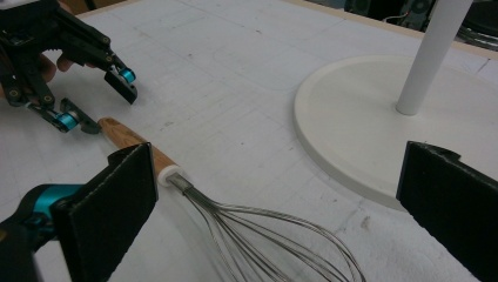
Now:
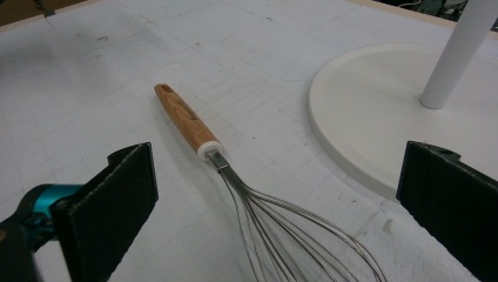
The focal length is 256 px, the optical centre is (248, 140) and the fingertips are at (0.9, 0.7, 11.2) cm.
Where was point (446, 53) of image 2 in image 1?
[417, 62]
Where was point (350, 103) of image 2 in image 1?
[333, 111]
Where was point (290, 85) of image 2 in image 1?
[278, 93]
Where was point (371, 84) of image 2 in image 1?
[352, 92]
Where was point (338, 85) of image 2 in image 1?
[322, 93]
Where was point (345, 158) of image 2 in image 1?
[327, 160]
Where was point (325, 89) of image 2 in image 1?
[310, 98]
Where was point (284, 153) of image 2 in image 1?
[270, 157]
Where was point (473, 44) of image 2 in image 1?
[440, 53]
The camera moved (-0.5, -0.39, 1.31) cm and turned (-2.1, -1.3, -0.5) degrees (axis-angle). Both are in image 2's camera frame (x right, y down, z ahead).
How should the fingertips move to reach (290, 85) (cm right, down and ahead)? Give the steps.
In image 1: (278, 93)
Lens distortion: small
Corrected for the turn = (278, 93) rotated by (2.1, 1.3, 0.5) degrees = (285, 83)
Disparity in x = 285 - 290 = -5 px, too small to triangulate
Estimated depth: about 27.0 cm
Right of the camera = (x - centre x) * depth / focal length = (290 - 248) * 27.0 / 256 = 4.4 cm
Down from the camera = (y - centre y) * depth / focal length = (85 - 140) * 27.0 / 256 = -5.8 cm
From the fingertips = (right, down, depth) - fingertips = (4.4, -5.8, 27.0) - (0.9, 0.7, 11.2) = (3.5, -6.5, 15.8) cm
Would the fingertips close on that exact spot? no
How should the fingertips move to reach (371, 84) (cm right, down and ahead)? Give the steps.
In image 1: (352, 92)
Lens distortion: small
Corrected for the turn = (352, 92) rotated by (2.1, 1.3, 0.5) degrees = (360, 83)
Disparity in x = 360 - 371 = -11 px
Pixels from centre = 360 - 248 = 112 px
Depth = (focal length * move right - pixels from centre * move ahead) / disparity = (256 * (-0.5) - 112 * 1.31) / (-11) = (-128 - 146.72) / (-11) = -274.72 / (-11) = 25.0 cm
Right of the camera: about 12.1 cm
Down from the camera: about -5.6 cm
From the fingertips = (right, down, depth) - fingertips = (12.1, -5.6, 25.0) - (0.9, 0.7, 11.2) = (11.2, -6.3, 13.8) cm
Would the fingertips close on that exact spot? no
